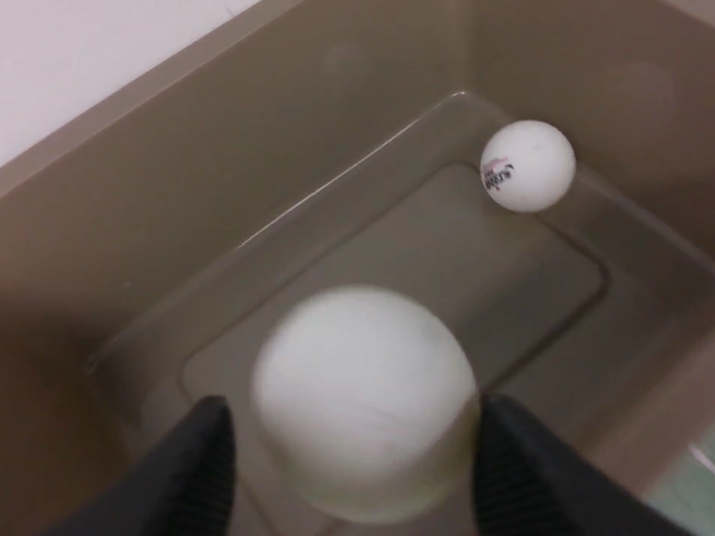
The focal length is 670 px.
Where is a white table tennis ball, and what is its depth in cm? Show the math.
Location: (363, 378)
Edges: (269, 450), (465, 359)
Apparent span = √((465 − 269)² + (450 − 359)²) = 216 px
True span ≈ 3.8 cm
Depth = focal length × true span / apparent span = 670 × 3.8 / 216 = 11.8 cm
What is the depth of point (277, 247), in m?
0.349
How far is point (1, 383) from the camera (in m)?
0.247
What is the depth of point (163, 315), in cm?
33.6
